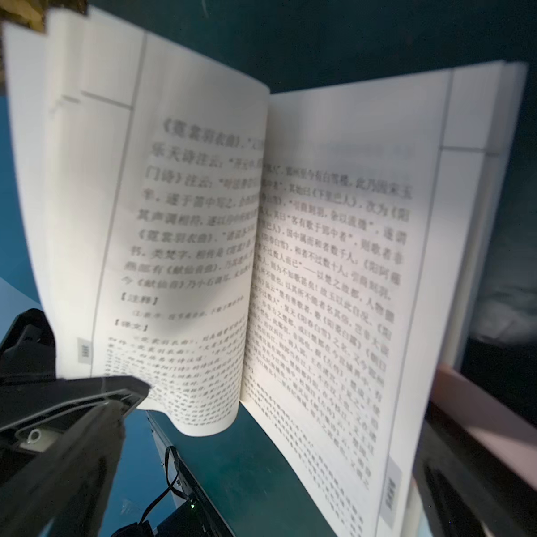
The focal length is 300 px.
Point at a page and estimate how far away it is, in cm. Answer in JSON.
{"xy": [373, 163], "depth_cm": 9.1}
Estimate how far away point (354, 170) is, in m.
0.097
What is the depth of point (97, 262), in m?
0.090
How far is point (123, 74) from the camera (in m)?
0.068
